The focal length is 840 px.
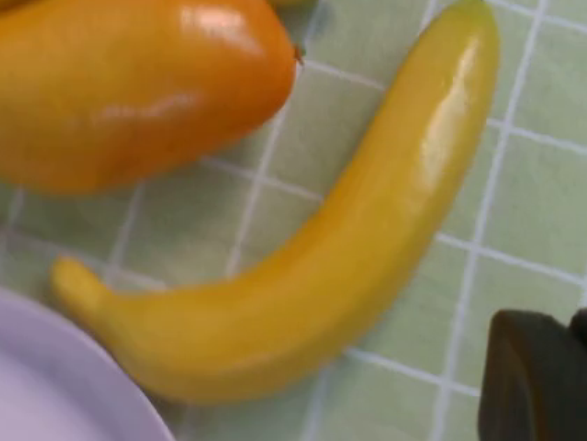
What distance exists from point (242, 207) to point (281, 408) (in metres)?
0.069

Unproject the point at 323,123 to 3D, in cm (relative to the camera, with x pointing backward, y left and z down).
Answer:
(-30.1, -1.1, -3.5)

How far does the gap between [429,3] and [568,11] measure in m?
0.050

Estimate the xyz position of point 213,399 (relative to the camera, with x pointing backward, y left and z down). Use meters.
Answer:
(-0.258, 0.025, 0.055)

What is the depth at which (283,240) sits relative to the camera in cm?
29.1

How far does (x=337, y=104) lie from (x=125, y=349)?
0.115m

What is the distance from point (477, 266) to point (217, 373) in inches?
3.95

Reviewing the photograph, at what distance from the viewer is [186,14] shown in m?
0.257

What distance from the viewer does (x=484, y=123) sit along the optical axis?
11.27 inches

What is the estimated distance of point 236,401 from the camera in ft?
0.853

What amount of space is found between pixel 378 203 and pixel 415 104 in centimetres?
3.7

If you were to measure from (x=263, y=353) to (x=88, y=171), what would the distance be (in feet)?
0.261

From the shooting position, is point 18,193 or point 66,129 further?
point 18,193

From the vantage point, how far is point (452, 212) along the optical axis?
0.298 metres

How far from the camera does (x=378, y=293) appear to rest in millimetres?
263

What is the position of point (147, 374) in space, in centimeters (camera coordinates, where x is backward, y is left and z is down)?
(-25.5, 4.4, 4.7)

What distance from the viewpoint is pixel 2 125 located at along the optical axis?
0.254 m

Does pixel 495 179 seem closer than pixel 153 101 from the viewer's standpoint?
No

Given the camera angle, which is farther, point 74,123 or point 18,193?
point 18,193

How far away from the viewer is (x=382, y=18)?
31.2 cm

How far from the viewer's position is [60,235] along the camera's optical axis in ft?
0.945
